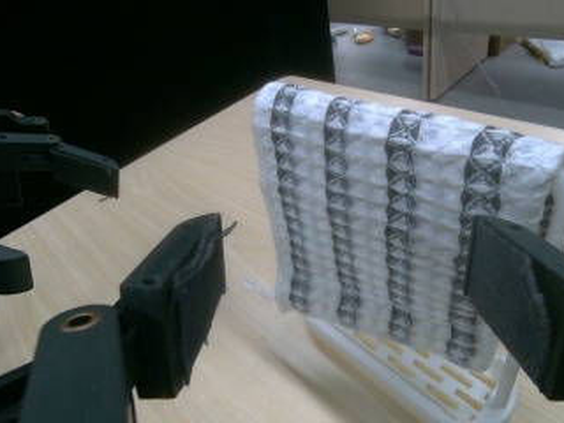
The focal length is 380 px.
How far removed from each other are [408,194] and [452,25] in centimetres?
168.9

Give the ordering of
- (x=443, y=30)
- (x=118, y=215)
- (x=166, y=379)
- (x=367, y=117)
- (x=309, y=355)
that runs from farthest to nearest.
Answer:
(x=443, y=30) > (x=118, y=215) > (x=309, y=355) > (x=367, y=117) > (x=166, y=379)

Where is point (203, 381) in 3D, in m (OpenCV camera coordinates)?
(-0.060, 0.131, 0.298)

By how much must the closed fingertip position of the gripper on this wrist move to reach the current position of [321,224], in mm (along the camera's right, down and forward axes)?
(5, 1, 96)

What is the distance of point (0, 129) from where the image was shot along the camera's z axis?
0.23m

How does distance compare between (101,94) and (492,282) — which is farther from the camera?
(101,94)

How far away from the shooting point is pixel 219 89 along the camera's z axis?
4.566 feet

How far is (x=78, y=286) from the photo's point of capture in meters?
0.41

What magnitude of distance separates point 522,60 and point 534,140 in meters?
2.20

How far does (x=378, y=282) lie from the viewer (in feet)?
0.68

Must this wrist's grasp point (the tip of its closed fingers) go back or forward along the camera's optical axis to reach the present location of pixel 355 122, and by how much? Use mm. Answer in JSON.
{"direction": "forward", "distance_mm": 49}

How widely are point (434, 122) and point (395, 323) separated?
0.417 ft

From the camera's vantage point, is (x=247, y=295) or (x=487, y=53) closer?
(x=247, y=295)

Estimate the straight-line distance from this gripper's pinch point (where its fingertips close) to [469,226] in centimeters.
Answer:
6.1

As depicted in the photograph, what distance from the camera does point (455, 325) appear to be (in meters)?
0.19

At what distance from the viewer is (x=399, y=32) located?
245.4 centimetres

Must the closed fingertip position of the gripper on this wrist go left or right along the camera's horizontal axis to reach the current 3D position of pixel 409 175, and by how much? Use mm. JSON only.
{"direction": "right", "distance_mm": 34}

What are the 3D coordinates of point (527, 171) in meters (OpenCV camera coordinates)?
(0.078, -0.013, 0.116)

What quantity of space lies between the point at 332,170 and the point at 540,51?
2.22 metres

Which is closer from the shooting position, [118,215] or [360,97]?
[118,215]

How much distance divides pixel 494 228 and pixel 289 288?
0.577 feet

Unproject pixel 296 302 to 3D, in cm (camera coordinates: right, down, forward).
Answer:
(1.0, 5.9, 25.0)

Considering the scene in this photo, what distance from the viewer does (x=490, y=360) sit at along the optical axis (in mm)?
193

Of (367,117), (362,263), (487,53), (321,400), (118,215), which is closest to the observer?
(367,117)

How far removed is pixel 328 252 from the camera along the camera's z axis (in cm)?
21.9

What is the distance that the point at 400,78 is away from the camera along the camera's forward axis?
1997 millimetres
